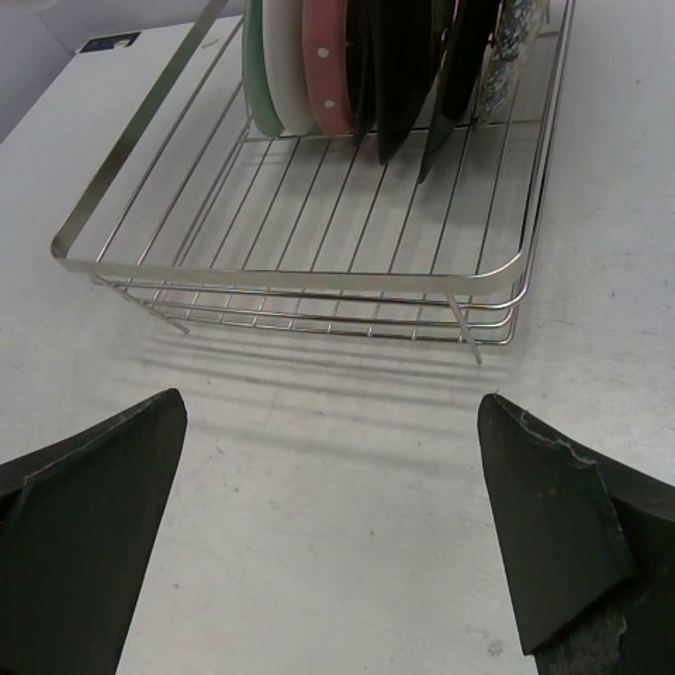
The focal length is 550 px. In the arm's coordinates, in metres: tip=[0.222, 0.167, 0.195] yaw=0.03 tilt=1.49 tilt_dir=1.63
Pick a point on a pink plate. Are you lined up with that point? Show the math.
Pink plate: pixel (326, 24)
Spot straight below the gripper: (453, 560)
Error right in the picture ≈ -0.026 m
Error up in the picture ≈ 0.298 m
Picture right, in the arm's axes = (cos(yaw), sin(yaw)) = (cos(0.03), sin(0.03)) = (1.000, 0.030)
Picture up, in the arm's axes = (-sin(yaw), cos(yaw)) = (-0.030, 1.000)
Move = error right · picture right + error up · picture up = -0.026 · (1.000, 0.030) + 0.298 · (-0.030, 1.000) = (-0.035, 0.297) m
New position = tip + move = (0.222, 0.167) + (-0.035, 0.297) = (0.187, 0.464) m
Distance to move = √((-0.035)² + 0.297²) = 0.299 m
Lined up (within 0.02 m)? 0.299 ≥ 0.02, so no
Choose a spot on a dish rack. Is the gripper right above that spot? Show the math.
Dish rack: pixel (210, 221)
Spot straight below the gripper: (453, 560)
Error right in the picture ≈ -0.193 m
Error up in the picture ≈ 0.308 m
Picture right, in the arm's axes = (cos(yaw), sin(yaw)) = (cos(0.03), sin(0.03)) = (1.000, 0.030)
Picture up, in the arm's axes = (-sin(yaw), cos(yaw)) = (-0.030, 1.000)
Move = error right · picture right + error up · picture up = -0.193 · (1.000, 0.030) + 0.308 · (-0.030, 1.000) = (-0.202, 0.302) m
New position = tip + move = (0.222, 0.167) + (-0.202, 0.302) = (0.020, 0.469) m
Distance to move = √((-0.202)² + 0.302²) = 0.363 m
Lined up (within 0.02 m)? 0.363 ≥ 0.02, so no
